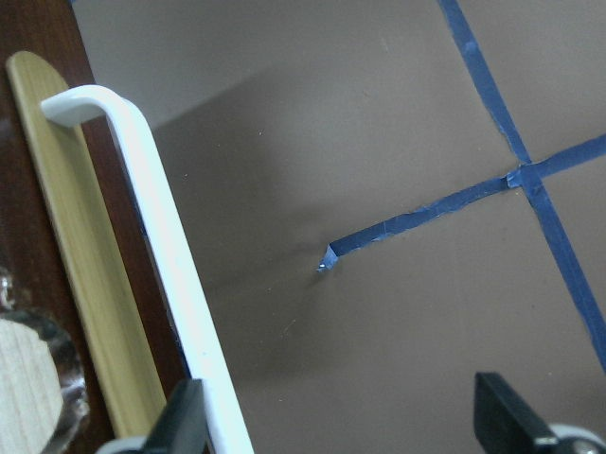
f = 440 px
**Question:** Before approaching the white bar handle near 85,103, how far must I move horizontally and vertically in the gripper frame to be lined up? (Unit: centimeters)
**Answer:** Move 9.2 centimeters left and 10.4 centimeters up.

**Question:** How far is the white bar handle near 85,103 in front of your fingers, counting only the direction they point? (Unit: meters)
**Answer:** Still 0.009 meters.

